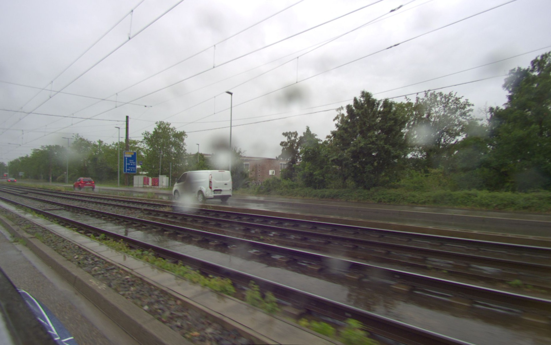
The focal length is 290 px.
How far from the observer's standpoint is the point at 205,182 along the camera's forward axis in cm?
1729

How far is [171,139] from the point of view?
6597 cm

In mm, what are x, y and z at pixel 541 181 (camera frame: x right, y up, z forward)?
(15734, -575, 16671)

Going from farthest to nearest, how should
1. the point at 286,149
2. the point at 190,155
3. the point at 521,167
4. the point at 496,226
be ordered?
the point at 190,155 → the point at 286,149 → the point at 521,167 → the point at 496,226

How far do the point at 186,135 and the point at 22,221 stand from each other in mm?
59061

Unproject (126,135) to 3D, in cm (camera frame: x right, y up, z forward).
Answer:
(-2313, 555, 4573)

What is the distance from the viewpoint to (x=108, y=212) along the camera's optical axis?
1294cm

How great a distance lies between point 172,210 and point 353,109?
37.9 feet

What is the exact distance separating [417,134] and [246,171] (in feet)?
80.7

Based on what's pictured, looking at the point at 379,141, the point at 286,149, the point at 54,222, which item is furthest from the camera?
the point at 286,149

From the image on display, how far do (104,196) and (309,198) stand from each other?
54.6ft

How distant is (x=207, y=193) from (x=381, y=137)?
9.98 meters

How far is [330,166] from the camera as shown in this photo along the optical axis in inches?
780

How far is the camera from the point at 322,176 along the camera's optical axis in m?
20.0

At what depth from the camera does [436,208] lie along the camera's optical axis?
13.9 metres

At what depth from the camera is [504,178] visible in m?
18.7

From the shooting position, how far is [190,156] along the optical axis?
6722 centimetres

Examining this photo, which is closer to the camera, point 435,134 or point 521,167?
point 521,167

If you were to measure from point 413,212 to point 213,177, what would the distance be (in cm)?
1066

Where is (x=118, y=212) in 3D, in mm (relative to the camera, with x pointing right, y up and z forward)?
(-6845, -1789, 12821)

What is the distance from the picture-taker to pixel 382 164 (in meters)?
16.6

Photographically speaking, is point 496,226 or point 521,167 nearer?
point 496,226

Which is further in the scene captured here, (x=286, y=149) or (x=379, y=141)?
(x=286, y=149)
